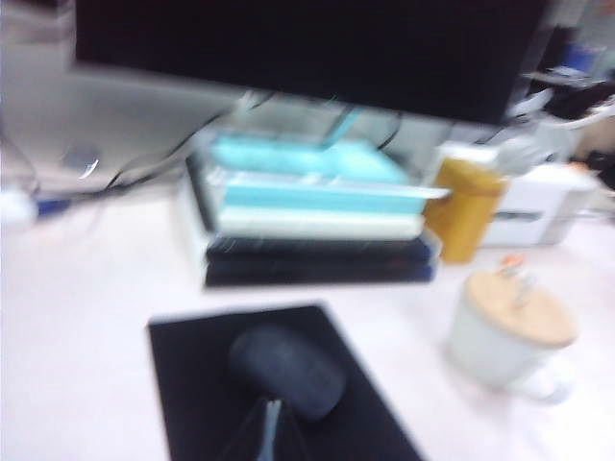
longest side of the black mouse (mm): 95
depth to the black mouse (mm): 338
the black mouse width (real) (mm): 54
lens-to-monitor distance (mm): 515
